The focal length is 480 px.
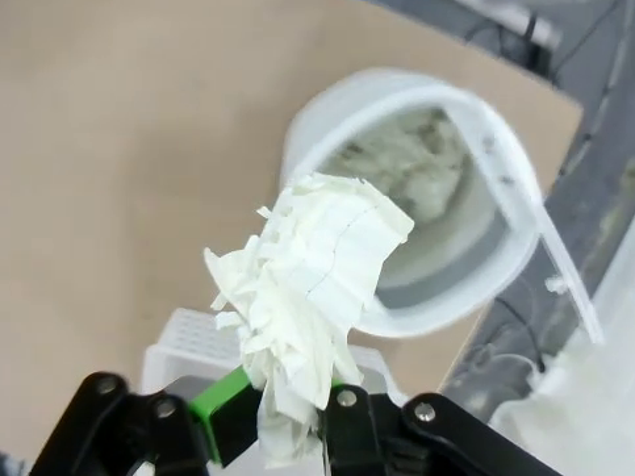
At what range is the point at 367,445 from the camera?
95mm

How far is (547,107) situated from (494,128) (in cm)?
18.0

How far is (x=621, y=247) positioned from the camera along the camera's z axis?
138.0 centimetres

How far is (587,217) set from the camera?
54.86 inches

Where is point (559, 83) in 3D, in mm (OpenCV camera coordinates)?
(694, -447, 1212)

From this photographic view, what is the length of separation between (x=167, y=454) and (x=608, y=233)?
1.67 m

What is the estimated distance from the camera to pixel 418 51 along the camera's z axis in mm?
335

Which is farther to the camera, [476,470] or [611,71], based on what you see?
[611,71]

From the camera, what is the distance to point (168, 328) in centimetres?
37.5

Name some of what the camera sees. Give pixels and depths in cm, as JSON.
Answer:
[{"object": "paper wad", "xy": [310, 284], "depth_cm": 13.7}]

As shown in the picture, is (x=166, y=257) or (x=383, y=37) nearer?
(x=383, y=37)

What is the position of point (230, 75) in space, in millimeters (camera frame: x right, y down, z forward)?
(-65, -118, 334)

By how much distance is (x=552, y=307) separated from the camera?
1523 millimetres

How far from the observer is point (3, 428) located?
466mm

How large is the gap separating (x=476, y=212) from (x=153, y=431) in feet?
0.88

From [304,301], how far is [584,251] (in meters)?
1.59

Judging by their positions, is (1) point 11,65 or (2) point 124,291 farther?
(2) point 124,291

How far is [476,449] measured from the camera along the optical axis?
94 millimetres
